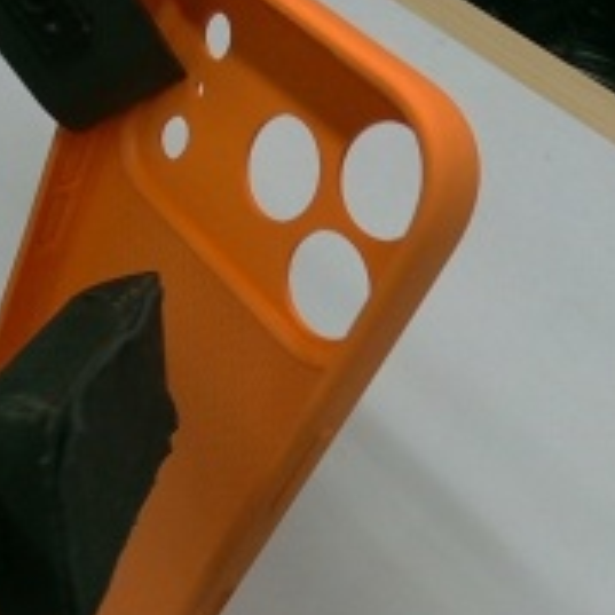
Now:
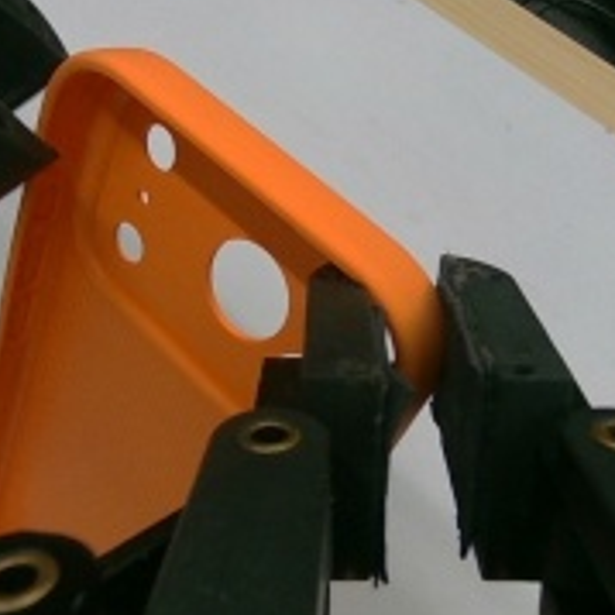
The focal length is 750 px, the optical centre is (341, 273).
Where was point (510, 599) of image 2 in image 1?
[572, 605]
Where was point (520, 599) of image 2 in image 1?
[583, 606]
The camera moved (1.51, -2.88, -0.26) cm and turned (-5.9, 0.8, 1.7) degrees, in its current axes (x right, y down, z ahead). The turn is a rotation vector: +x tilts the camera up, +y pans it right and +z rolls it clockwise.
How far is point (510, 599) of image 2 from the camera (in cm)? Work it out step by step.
In image 1: (572, 605)
Lens distortion: small
Without the rotation = (572, 605) rotated by (5.9, -0.8, -1.7) degrees = (560, 509)
Shift in y = 509 - 599 = -90 px
Pixels from centre = 509 - 273 = 236 px
Depth = (focal length * move down - pixels from centre * move ahead) / shift = (750 * (-2.88) - 236 * (-0.26)) / (-90) = (-2160 - (-61.36)) / (-90) = -2098.64 / (-90) = 23.3 cm
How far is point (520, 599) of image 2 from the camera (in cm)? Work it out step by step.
In image 1: (583, 606)
Lens distortion: small
Without the rotation = (583, 606) rotated by (5.9, -0.8, -1.7) degrees = (571, 509)
Shift in y = 509 - 599 = -90 px
Pixels from centre = 509 - 273 = 236 px
Depth = (focal length * move down - pixels from centre * move ahead) / shift = (750 * (-2.88) - 236 * (-0.26)) / (-90) = (-2160 - (-61.36)) / (-90) = -2098.64 / (-90) = 23.3 cm
